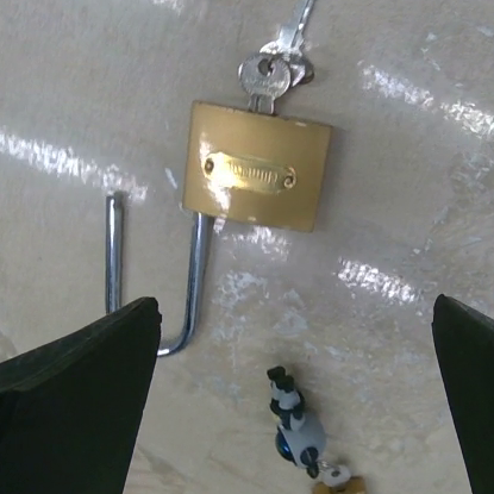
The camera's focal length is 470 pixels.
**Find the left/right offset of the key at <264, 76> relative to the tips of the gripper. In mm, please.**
13 mm left or so.

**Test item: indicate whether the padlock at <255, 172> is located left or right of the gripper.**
From what I can see, left.

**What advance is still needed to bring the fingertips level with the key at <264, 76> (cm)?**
The key at <264, 76> is 9.2 cm ahead.

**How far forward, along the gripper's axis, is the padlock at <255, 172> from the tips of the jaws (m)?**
Around 0.063 m forward.

